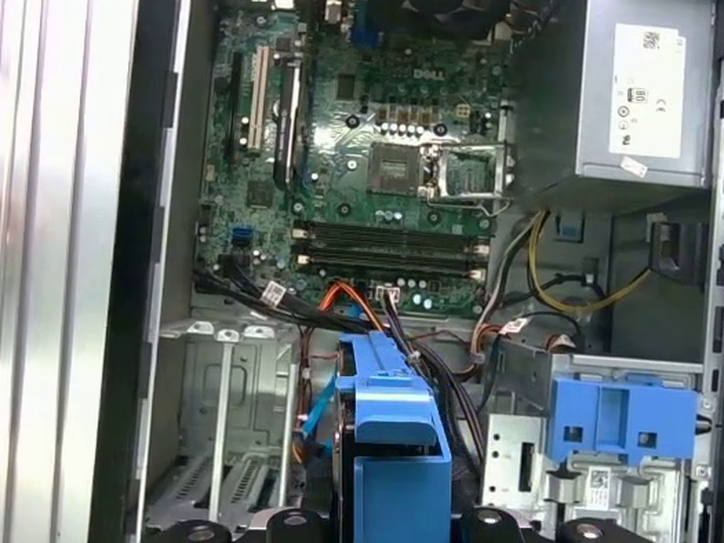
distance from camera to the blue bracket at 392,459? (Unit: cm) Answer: Approximately 11.8 cm.
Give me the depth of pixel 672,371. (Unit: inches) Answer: I'd estimate 12.4 in.
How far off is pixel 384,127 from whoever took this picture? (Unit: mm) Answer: I'd estimate 453 mm.
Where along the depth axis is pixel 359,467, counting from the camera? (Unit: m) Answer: Around 0.117 m.
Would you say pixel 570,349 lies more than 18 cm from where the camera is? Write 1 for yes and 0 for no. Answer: 1
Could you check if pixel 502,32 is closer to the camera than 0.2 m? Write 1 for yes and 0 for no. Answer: 0
